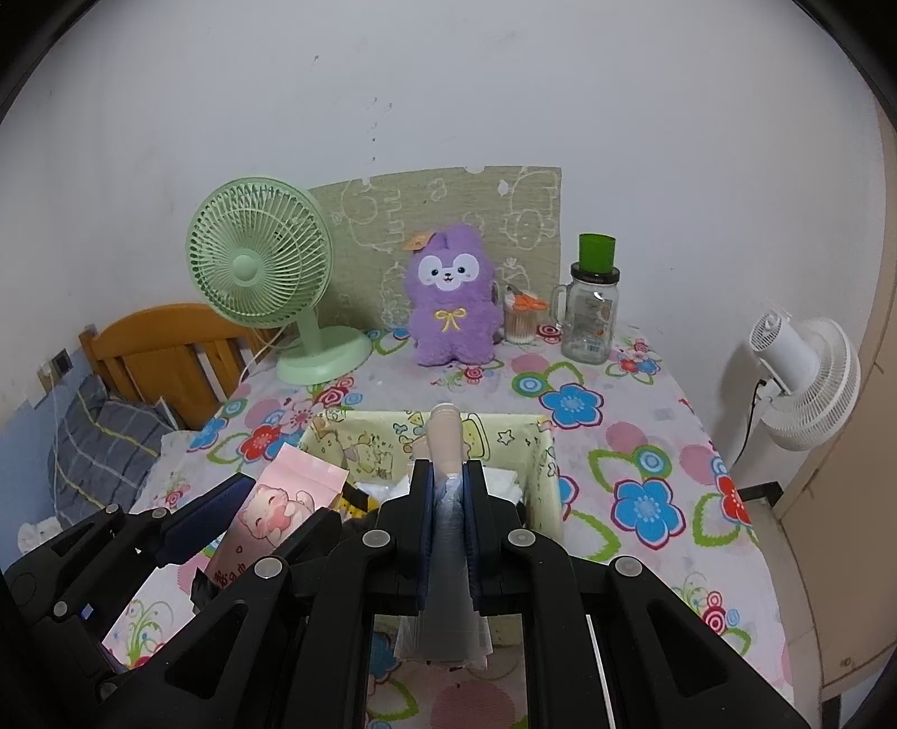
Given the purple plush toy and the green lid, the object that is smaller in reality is the green lid.
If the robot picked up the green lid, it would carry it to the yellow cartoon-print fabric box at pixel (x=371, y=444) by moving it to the left in the frame.
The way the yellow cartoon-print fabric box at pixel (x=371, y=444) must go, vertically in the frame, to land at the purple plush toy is up.
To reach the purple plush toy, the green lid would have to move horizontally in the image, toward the left.
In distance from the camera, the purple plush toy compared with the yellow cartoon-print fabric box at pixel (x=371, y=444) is farther.
